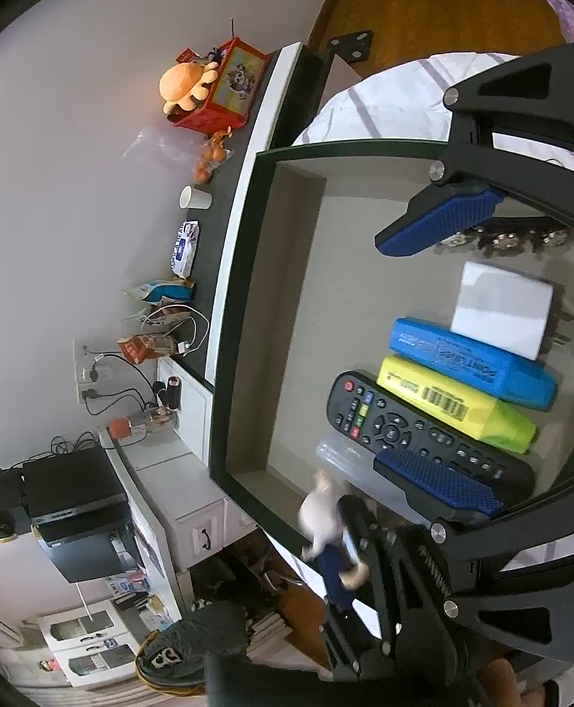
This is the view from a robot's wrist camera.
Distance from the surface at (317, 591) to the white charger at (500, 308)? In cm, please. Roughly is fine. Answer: 35 cm
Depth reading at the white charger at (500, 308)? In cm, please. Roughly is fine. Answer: 11 cm
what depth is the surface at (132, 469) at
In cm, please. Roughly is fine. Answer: 85 cm
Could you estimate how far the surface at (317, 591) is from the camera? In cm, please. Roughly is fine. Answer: 26 cm
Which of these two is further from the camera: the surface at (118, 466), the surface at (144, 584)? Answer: the surface at (144, 584)
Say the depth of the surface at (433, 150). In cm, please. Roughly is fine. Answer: 10 cm
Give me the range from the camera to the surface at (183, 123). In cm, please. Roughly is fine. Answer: 69 cm
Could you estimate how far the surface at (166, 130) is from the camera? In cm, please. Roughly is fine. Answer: 71 cm
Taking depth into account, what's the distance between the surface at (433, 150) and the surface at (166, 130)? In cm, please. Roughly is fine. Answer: 101 cm
